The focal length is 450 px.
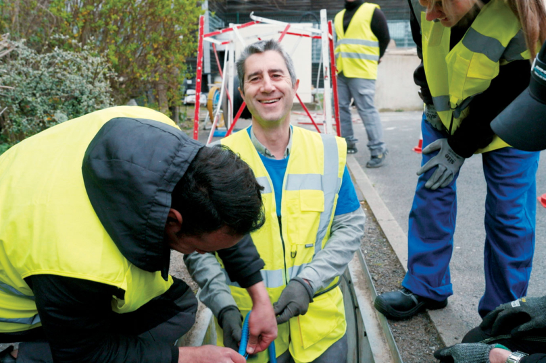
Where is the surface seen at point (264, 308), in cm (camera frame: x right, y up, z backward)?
(-3, -49, -177)

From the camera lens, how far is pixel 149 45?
6227mm

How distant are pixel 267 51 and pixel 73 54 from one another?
9.70 feet

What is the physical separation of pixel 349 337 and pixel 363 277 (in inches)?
17.7

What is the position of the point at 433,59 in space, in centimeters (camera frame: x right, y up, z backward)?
(77, 58, -217)

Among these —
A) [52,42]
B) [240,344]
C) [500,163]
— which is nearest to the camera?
[240,344]

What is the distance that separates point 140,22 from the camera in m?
5.93

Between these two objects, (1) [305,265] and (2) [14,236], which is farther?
(1) [305,265]

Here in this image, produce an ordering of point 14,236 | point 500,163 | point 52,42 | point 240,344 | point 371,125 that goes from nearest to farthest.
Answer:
point 14,236
point 240,344
point 500,163
point 52,42
point 371,125

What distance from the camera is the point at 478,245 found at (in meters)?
3.51

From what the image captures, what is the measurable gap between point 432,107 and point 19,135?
396cm

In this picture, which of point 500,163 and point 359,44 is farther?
point 359,44

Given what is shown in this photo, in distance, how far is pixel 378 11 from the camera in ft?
19.5

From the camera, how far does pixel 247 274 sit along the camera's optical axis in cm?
178

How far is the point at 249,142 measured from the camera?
2.14 m

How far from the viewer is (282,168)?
214 centimetres

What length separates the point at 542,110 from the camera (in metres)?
1.10

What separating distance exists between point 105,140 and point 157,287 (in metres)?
0.66

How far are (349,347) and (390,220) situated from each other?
1.51 m

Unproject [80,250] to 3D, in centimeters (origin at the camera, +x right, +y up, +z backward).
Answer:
(-52, -19, -121)

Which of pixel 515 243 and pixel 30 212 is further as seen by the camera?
pixel 515 243

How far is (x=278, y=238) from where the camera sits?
1995 millimetres

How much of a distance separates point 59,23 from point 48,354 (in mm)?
4711
